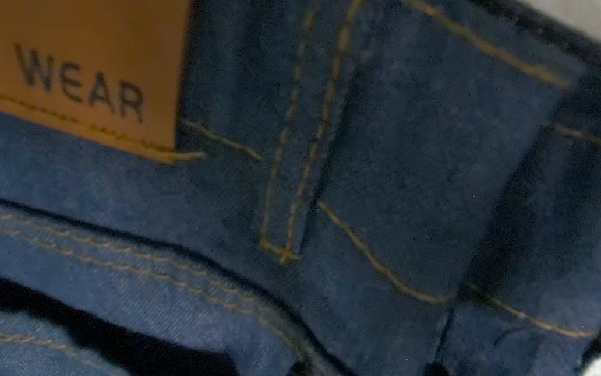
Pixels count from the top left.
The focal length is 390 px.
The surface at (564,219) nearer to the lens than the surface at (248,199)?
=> yes
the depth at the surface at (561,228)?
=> approx. 3.2in
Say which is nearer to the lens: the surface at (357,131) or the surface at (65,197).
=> the surface at (357,131)
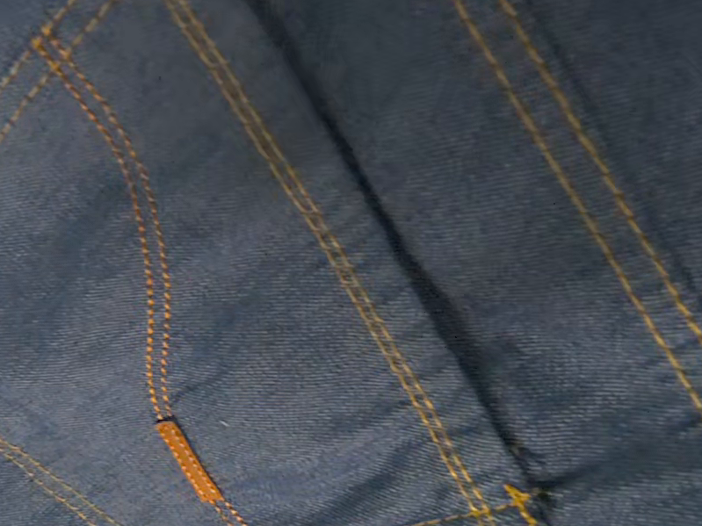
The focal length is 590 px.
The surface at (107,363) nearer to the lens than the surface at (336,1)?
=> no
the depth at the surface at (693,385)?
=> approx. 5.6in
